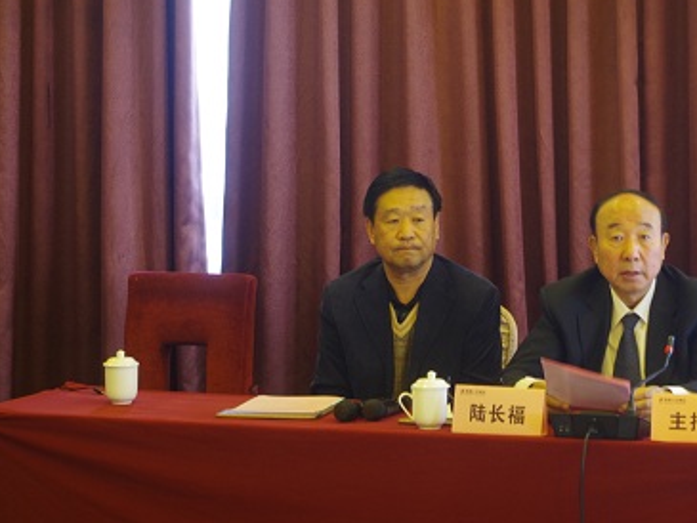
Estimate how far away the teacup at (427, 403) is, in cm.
519.2
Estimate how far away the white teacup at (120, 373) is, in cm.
565.0
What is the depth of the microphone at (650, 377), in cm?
517.1
